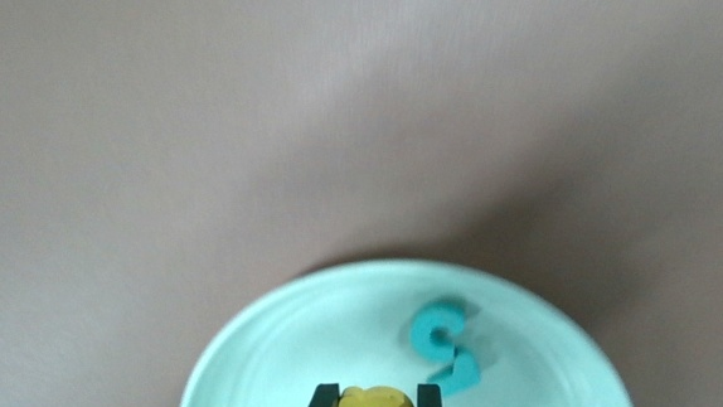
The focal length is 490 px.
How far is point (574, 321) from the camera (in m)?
0.210
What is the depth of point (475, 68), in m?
0.185
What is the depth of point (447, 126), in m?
0.191
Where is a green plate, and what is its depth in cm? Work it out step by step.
Position in the image: (549, 395)
Endpoints: (203, 353), (625, 392)
Apparent size = √((625 − 203)² + (392 − 353)²) = 424 px
Real size ≈ 16.8 cm
Distance = focal length × real size / apparent size = 490 × 16.8 / 424 = 19.4 cm
